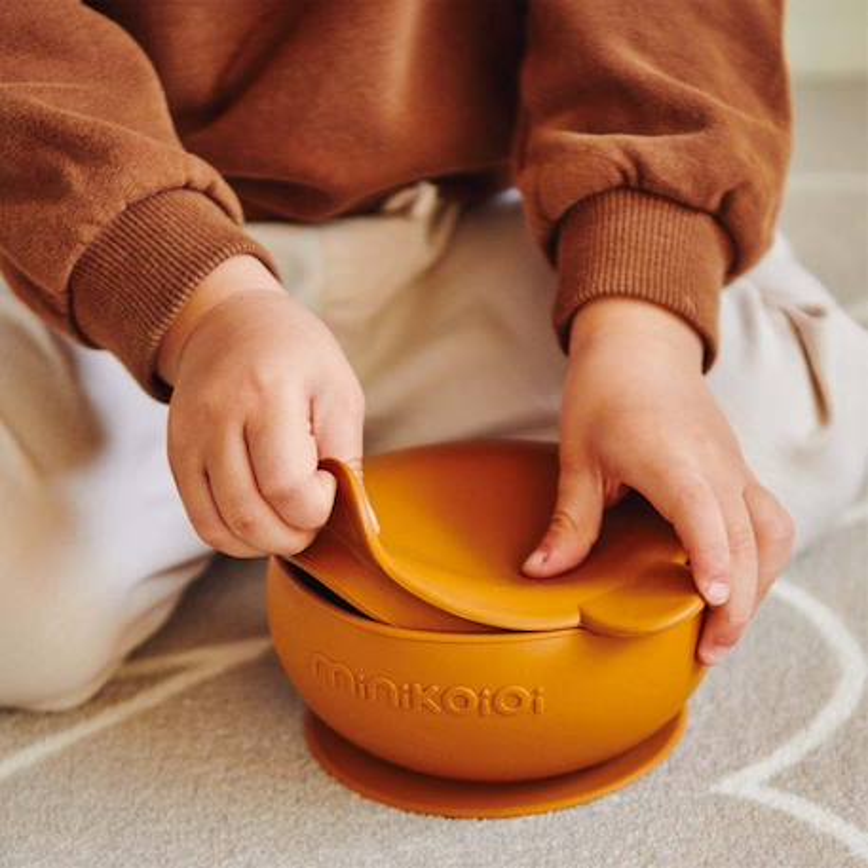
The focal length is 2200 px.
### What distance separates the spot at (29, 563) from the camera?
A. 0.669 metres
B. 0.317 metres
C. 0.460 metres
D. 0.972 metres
A

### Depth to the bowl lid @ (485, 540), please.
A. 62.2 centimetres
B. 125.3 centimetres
A

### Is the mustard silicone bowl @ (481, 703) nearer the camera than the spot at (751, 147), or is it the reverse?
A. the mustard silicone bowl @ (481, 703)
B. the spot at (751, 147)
A

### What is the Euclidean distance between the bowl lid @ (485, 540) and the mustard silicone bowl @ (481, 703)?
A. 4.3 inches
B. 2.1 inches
B

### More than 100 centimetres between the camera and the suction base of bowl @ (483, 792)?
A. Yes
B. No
B

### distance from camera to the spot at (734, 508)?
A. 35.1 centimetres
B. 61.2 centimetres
B

